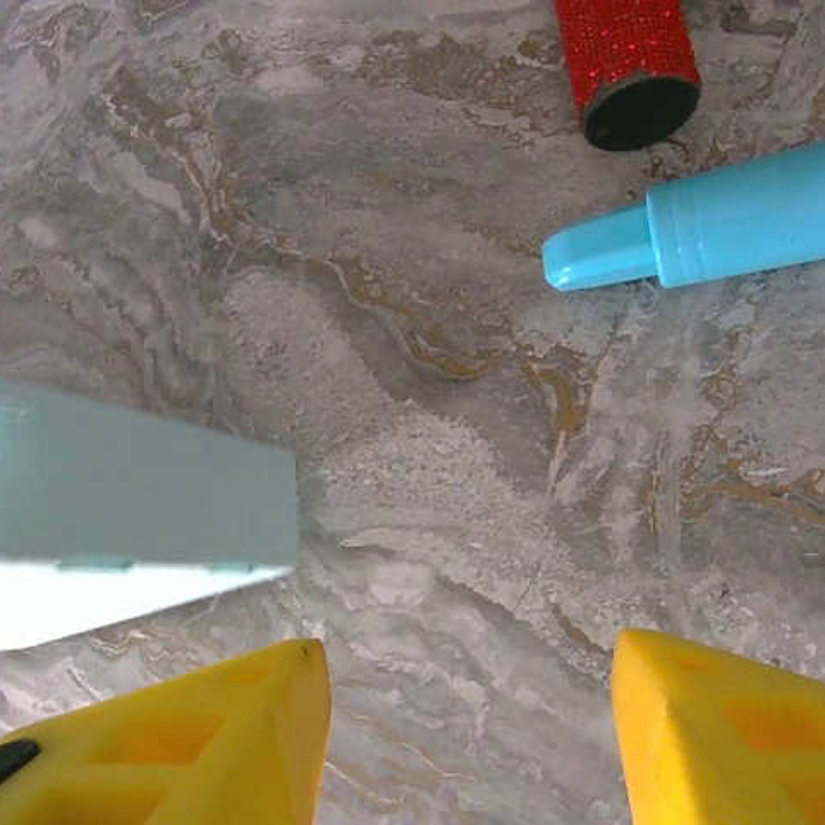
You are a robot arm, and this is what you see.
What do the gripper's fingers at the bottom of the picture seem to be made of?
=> They seem to be made of plastic or a similar molded material.
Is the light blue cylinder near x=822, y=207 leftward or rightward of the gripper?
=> right
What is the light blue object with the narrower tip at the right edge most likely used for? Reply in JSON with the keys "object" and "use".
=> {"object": "marker or highlighter pen", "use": "writing or marking"}
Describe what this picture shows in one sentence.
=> Two yellow gripper fingers reach over a grey and brown marbled surface holding a pale box-like object, a light blue pen-like object and a sparkly red cylinder with a dark end.
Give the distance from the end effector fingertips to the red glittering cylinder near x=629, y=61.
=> 187 mm
